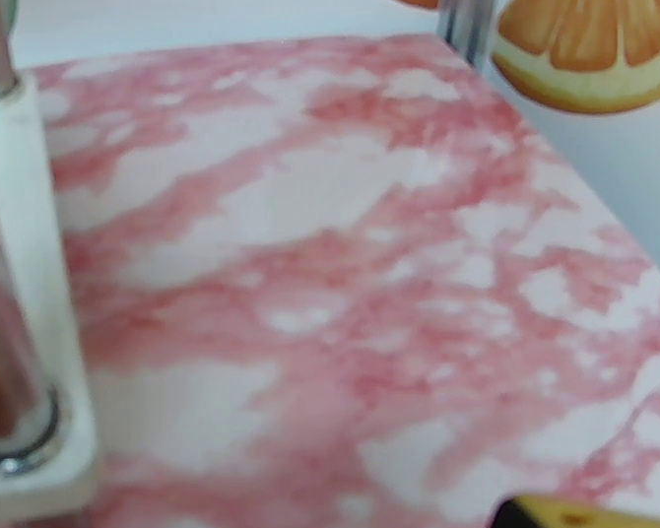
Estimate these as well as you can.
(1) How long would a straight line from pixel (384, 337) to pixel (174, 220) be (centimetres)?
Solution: About 10.9cm.
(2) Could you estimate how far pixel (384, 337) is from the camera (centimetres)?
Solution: About 25.9cm.
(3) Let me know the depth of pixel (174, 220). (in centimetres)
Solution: About 29.2cm.
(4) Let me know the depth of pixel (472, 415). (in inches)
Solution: About 9.3in.
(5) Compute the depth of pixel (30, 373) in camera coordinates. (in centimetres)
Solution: About 12.0cm.
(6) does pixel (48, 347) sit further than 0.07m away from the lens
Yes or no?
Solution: Yes.
